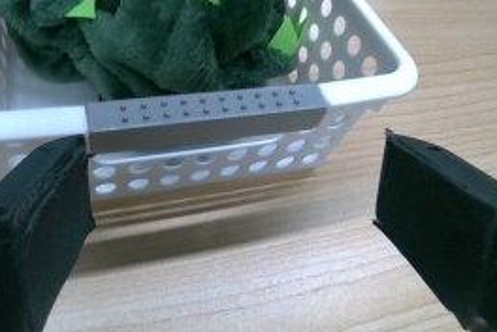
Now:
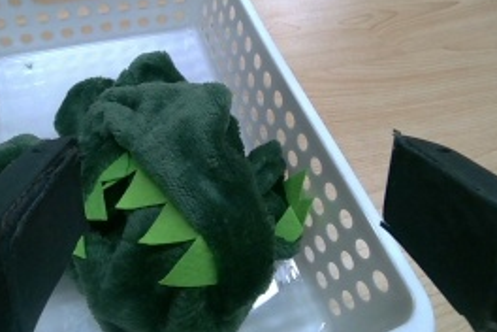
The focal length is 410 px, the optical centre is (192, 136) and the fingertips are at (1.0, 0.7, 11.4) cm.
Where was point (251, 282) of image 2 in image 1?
[249, 16]
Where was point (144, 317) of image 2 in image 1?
[147, 43]
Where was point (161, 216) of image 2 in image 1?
out of view
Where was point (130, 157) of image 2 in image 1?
out of view
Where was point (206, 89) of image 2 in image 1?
out of view
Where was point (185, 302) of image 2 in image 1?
[189, 10]
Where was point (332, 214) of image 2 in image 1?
[326, 26]
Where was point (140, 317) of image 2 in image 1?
[144, 43]
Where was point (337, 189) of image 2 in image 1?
[334, 1]
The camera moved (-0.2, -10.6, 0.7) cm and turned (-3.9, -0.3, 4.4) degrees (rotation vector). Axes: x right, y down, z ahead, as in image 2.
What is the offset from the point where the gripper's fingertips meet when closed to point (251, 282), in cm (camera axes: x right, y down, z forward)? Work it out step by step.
Same point in image 1: (249, 16)
Lens distortion: small
With the camera's turn undone = (249, 16) rotated by (3.9, 0.3, -4.4) degrees = (242, -19)
Parallax in y = -19 - 282 = -301 px
Pixels from centre = -19 - 136 = -155 px
Depth = (focal length * move down - pixels from centre * move ahead) / parallax = (410 * (-10.6) - (-155) * 0.7) / (-301) = (-4346 - (-108.5)) / (-301) = -4237.5 / (-301) = 14.1 cm
Right of the camera = (x - centre x) * depth / focal length = (251 - 192) * 14.1 / 410 = 2.0 cm
Down from the camera = (y - centre y) * depth / focal length = (282 - 136) * 14.1 / 410 = 5.0 cm
Offset = (right, down, depth) - fingertips = (2.0, 5.0, 14.1) - (1.0, 0.7, 11.4) = (1.0, 4.3, 2.7) cm
Would closing now pinch that exact spot? no
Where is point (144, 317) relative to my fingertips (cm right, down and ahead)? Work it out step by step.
Same point in image 1: (147, 43)
Lens distortion: small
With the camera's turn undone = (147, 43) rotated by (3.9, 0.3, -4.4) degrees = (140, 17)
Parallax in y = 17 - 317 = -300 px
Pixels from centre = 17 - 136 = -119 px
Depth = (focal length * move down - pixels from centre * move ahead) / parallax = (410 * (-10.6) - (-119) * 0.7) / (-300) = (-4346 - (-83.3)) / (-300) = -4262.7 / (-300) = 14.2 cm
Right of the camera = (x - centre x) * depth / focal length = (144 - 192) * 14.2 / 410 = -1.7 cm
Down from the camera = (y - centre y) * depth / focal length = (317 - 136) * 14.2 / 410 = 6.3 cm
Offset = (right, down, depth) - fingertips = (-1.7, 6.3, 14.2) - (1.0, 0.7, 11.4) = (-2.7, 5.6, 2.8) cm
Would closing now pinch that exact spot? no
